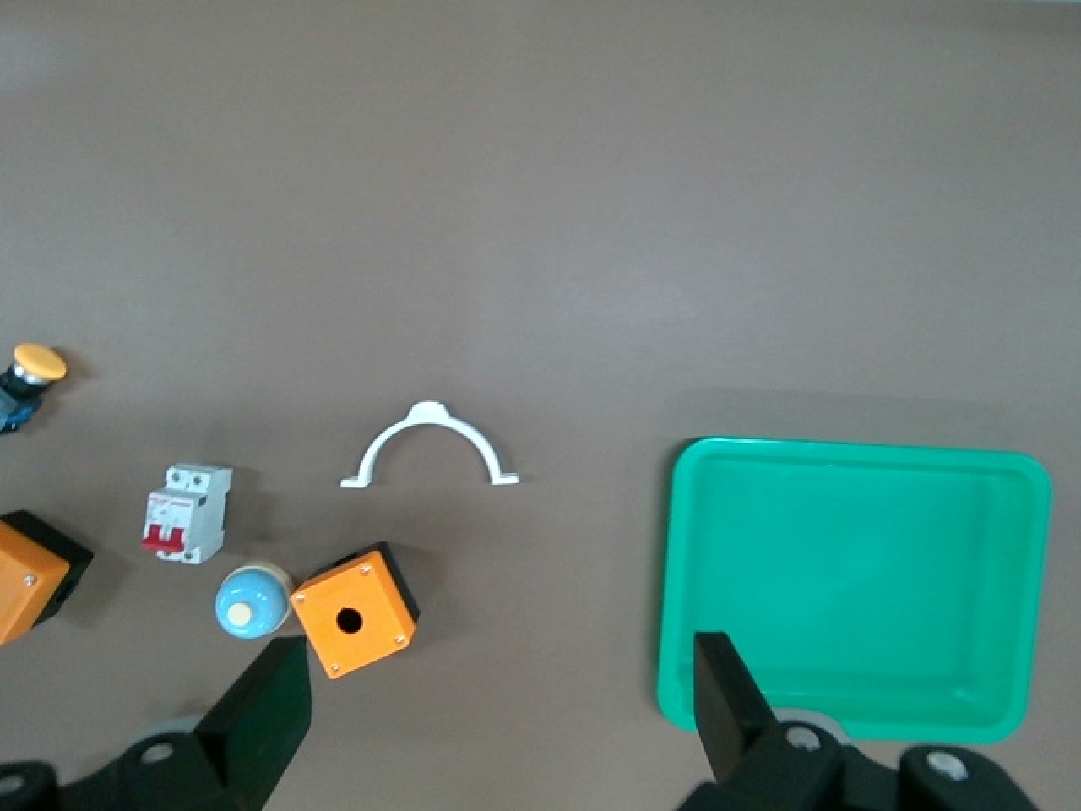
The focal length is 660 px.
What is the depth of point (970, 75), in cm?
56.4
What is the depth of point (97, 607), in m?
0.587
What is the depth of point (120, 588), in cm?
58.6
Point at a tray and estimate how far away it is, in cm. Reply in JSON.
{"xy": [869, 575], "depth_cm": 59.5}
